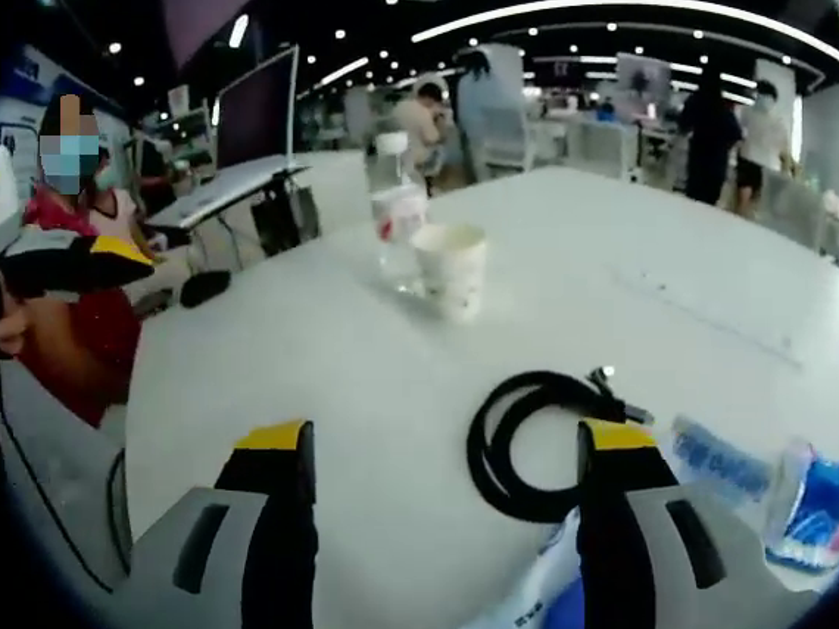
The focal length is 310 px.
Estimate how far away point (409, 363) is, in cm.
25.8
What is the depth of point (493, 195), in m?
0.667
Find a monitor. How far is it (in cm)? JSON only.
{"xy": [255, 103], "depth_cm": 47.9}
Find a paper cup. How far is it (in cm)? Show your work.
Pixel: (434, 239)
Edges: (448, 226), (448, 318)
Span in pixels = 318 − 226 = 92 px
Actual span ≈ 9.0 cm
Distance from the camera = focal length × actual span ÷ span in pixels = 310 × 9.0 ÷ 92 = 30.3 cm
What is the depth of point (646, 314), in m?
0.277
